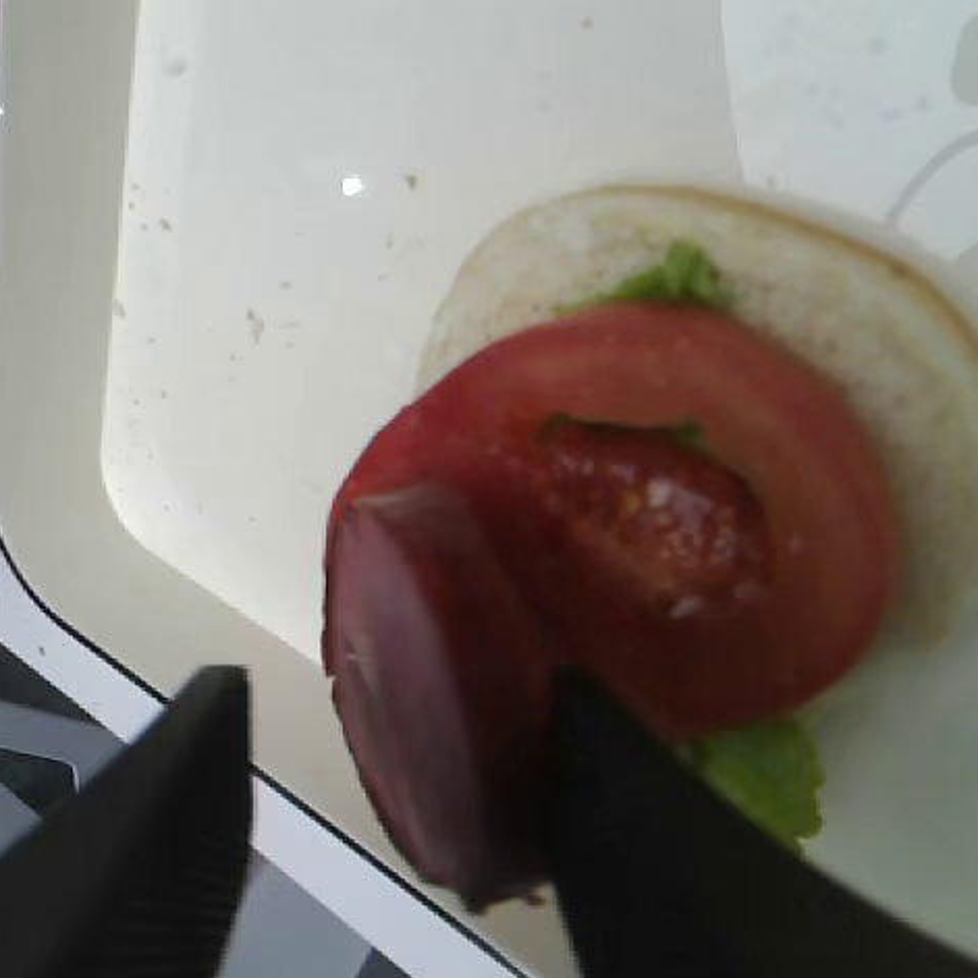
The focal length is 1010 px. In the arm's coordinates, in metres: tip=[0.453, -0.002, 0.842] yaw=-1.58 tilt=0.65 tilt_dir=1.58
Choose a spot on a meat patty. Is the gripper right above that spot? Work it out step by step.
Meat patty: at (437, 686)
Going straight down, the gripper lands at: (398, 747)
Gap right in the image ≈ 0.006 m
Gap up in the image ≈ 0.012 m
Image right, in the arm's axes = (cos(yaw), sin(yaw)) = (cos(-1.58), sin(-1.58)) = (-0.009, -1.000)
Image up, in the arm's axes = (-sin(yaw), cos(yaw)) = (1.000, -0.009)
Move = gap right × image right + gap up × image up = 0.006 × (-0.009, -1.000) + 0.012 × (1.000, -0.009) = (0.012, -0.006) m
Goal = tip + move = (0.453, -0.002) + (0.012, -0.006) = (0.465, -0.008) m
Distance to move = √(0.012² + (-0.006)²) = 0.013 m
Lined up (within 0.02 m)? 0.013 < 0.02, so yes
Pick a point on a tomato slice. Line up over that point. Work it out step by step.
Tomato slice: at (709, 538)
Going straight down, the gripper lands at: (398, 747)
Gap right in the image ≈ 0.021 m
Gap up in the image ≈ 0.020 m
Image right, in the arm's axes = (cos(yaw), sin(yaw)) = (cos(-1.58), sin(-1.58)) = (-0.009, -1.000)
Image up, in the arm's axes = (-sin(yaw), cos(yaw)) = (1.000, -0.009)
Move = gap right × image right + gap up × image up = 0.021 × (-0.009, -1.000) + 0.020 × (1.000, -0.009) = (0.020, -0.021) m
Goal = tip + move = (0.453, -0.002) + (0.020, -0.021) = (0.473, -0.023) m
Distance to move = √(0.020² + (-0.021)²) = 0.029 m
Lined up before moving (within 0.02 m)? 0.029 ≥ 0.02, so no
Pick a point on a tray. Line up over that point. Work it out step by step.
Tray: at (63, 314)
Going straight down, the gripper lands at: (398, 747)
Gap right in the image ≈ -0.121 m
Gap up in the image ≈ 0.024 m
Image right, in the arm's axes = (cos(yaw), sin(yaw)) = (cos(-1.58), sin(-1.58)) = (-0.009, -1.000)
Image up, in the arm's axes = (-sin(yaw), cos(yaw)) = (1.000, -0.009)
Move = gap right × image right + gap up × image up = -0.121 × (-0.009, -1.000) + 0.024 × (1.000, -0.009) = (0.025, 0.121) m
Goal = tip + move = (0.453, -0.002) + (0.025, 0.121) = (0.478, 0.119) m
Distance to move = √(0.025² + 0.121²) = 0.124 m
Lined up before moving (within 0.02 m)? 0.124 ≥ 0.02, so no
